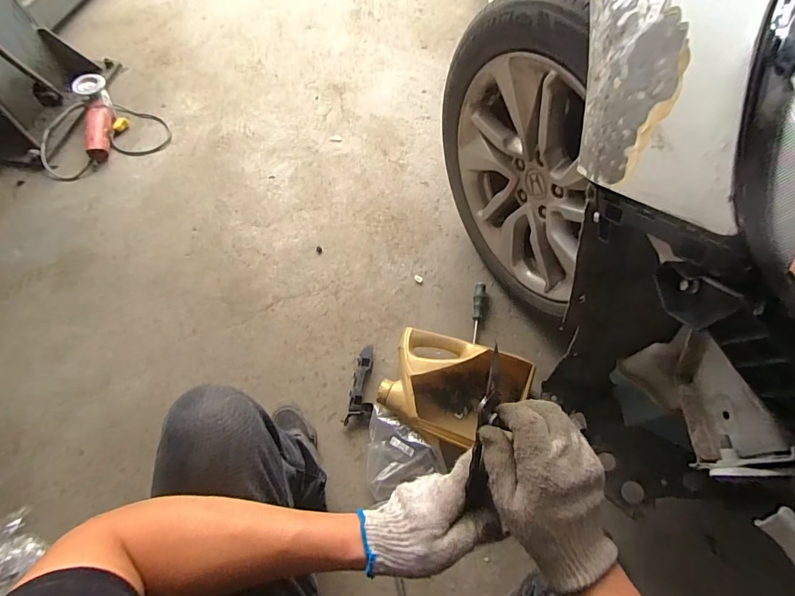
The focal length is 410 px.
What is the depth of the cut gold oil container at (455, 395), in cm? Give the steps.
Opposite edges: (399, 346), (528, 397)
Physical size: about 29.9 cm
Size in pixels = sqrt((528 - 399)^2 + (397 - 346)^2) = 139 px
Distance from the camera = focal length * physical size / size in pixels = 410 * 29.9 / 139 = 88.2 cm
